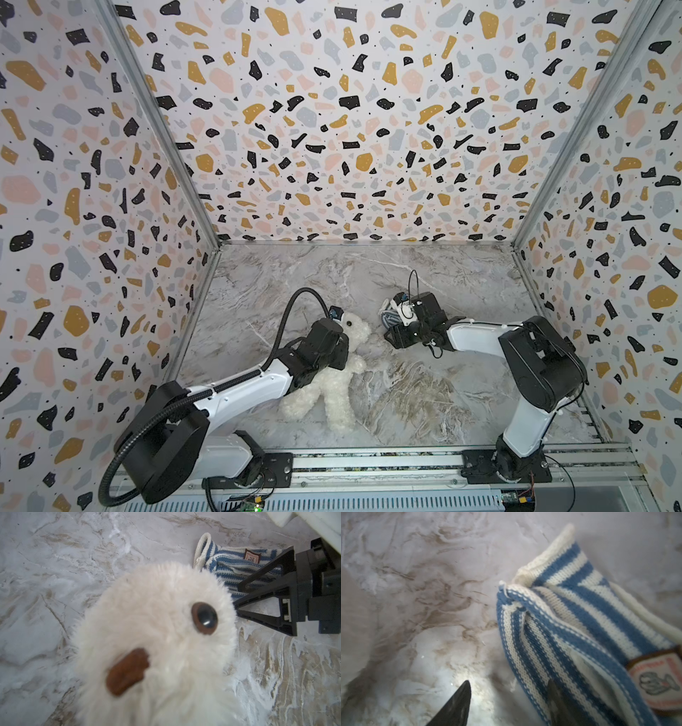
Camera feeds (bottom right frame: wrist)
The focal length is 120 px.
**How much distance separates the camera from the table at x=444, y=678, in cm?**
Around 12.6 cm.

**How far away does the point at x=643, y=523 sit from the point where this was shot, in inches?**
Around 3.9 in.

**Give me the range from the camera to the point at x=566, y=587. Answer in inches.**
Around 3.4 in.

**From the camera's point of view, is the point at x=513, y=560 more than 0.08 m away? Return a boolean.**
True

